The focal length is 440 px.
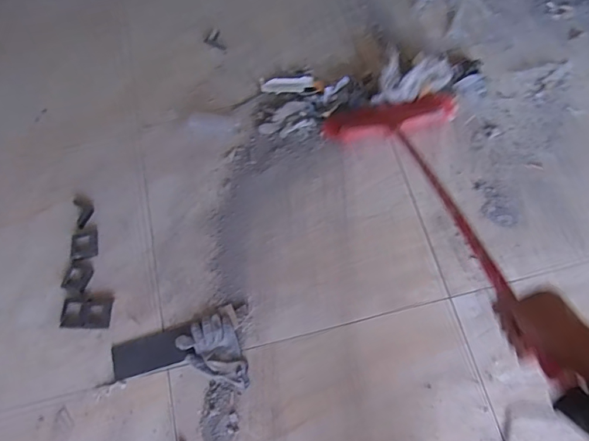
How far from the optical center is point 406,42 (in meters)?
1.42

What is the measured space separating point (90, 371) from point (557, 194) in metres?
1.33

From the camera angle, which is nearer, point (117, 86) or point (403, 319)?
point (403, 319)

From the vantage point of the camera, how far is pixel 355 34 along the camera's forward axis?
4.686ft

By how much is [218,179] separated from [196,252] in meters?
0.23

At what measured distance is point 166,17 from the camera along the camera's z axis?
1.41 m

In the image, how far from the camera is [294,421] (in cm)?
110.5

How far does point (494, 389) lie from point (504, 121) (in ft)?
2.45

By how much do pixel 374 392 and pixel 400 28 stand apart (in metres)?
1.10

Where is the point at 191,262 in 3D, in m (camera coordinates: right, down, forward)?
(-0.291, 0.120, 1.249)

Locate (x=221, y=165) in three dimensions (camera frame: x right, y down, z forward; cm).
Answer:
(-21.8, -16.5, 132.3)

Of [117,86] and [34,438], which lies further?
[117,86]

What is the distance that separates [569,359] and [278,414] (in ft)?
2.68

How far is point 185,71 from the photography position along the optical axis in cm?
143.0

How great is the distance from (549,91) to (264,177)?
86.7cm

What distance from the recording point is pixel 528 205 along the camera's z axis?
1.22 metres

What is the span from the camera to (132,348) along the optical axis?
1173mm

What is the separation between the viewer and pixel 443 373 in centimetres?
110.8

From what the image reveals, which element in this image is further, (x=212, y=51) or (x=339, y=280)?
(x=212, y=51)

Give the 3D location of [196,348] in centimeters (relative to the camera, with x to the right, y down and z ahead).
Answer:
(-25.6, 33.3, 115.4)

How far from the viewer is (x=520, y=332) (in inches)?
19.55
